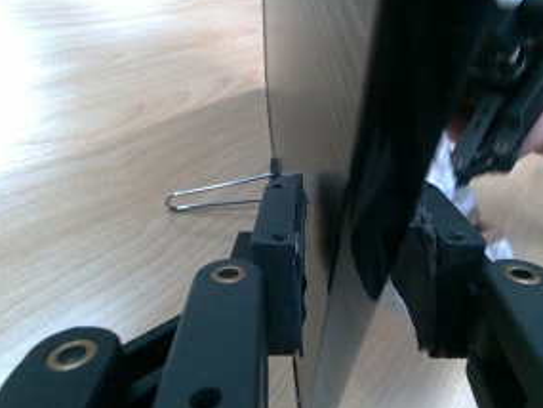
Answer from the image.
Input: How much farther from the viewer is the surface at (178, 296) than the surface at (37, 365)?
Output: roughly 174 millimeters
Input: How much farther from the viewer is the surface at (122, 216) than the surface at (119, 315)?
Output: roughly 39 millimeters
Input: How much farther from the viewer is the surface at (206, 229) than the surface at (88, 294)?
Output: roughly 47 millimeters
